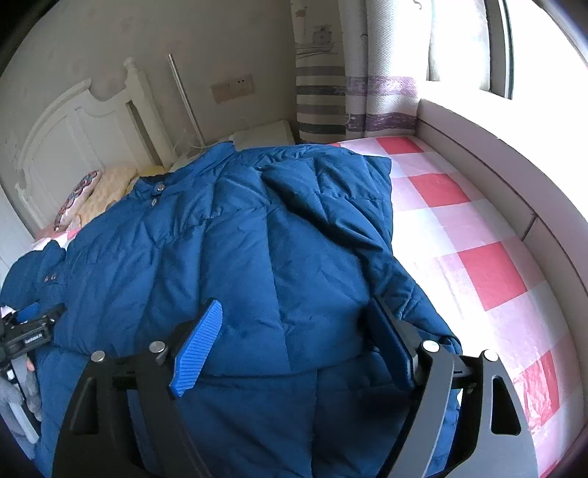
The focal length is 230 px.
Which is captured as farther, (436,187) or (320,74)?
(320,74)

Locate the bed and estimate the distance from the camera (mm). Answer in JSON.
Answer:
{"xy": [478, 228], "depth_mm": 158}

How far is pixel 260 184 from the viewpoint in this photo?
0.635ft

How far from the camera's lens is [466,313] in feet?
0.38

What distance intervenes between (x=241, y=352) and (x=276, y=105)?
0.96m

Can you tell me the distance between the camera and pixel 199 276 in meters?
0.15

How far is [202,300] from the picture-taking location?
0.432 ft

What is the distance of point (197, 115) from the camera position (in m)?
0.79

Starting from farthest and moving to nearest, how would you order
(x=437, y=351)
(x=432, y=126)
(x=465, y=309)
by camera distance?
1. (x=432, y=126)
2. (x=465, y=309)
3. (x=437, y=351)

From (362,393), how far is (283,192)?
14.9 centimetres

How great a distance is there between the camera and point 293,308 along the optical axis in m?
0.12

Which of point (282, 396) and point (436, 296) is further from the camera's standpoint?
point (436, 296)

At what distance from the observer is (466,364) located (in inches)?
2.39

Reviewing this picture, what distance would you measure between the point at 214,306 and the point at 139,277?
3.78 inches

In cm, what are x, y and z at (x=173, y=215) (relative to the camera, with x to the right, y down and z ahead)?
(-12.1, -2.7, 20.0)

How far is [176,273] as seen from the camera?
0.15 m

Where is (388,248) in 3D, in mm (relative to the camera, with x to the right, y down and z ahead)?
(60, 3, 139)

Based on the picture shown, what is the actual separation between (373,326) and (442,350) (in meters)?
0.04
